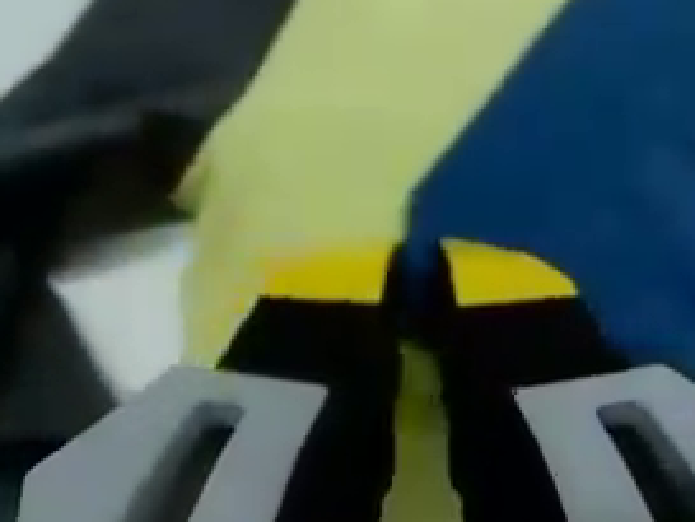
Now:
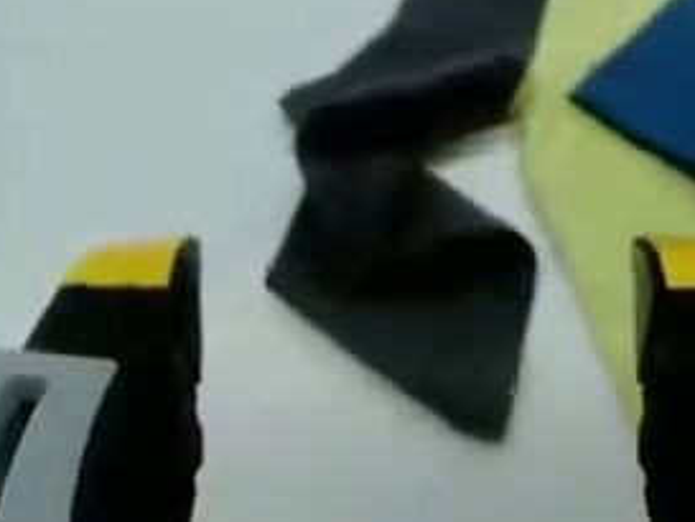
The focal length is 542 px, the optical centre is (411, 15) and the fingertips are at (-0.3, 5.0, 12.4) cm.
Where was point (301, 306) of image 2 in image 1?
out of view
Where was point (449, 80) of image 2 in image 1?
[74, 146]
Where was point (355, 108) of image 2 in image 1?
out of view
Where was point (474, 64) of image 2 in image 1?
[118, 125]
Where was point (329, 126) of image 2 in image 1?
out of view
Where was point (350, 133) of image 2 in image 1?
out of view
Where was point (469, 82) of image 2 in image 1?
[100, 152]
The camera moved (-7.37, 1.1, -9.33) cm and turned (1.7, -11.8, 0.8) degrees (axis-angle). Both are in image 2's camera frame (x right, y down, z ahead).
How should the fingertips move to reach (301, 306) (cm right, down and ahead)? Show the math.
In image 1: out of view, so can't triangulate
Depth ~ 16.5 cm
Right of the camera ~ -3.8 cm
Down from the camera ~ 10.1 cm
Offset = (right, down, depth) - fingertips = (-3.8, 10.1, 16.5) - (-0.3, 5.0, 12.4) = (-3.5, 5.1, 4.1) cm
Between the fingers? no
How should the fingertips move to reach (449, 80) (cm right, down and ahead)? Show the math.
In image 1: (74, 146)
Lens distortion: too large to triangulate
Depth ~ 21.4 cm
Right of the camera = (x - centre x) * depth / focal length = (449 - 411) * 21.4 / 542 = 1.5 cm
Down from the camera = (y - centre y) * depth / focal length = (80 - 15) * 21.4 / 542 = 2.6 cm
Offset = (right, down, depth) - fingertips = (1.5, 2.6, 21.4) - (-0.3, 5.0, 12.4) = (1.8, -2.4, 9.0) cm
Between the fingers? no
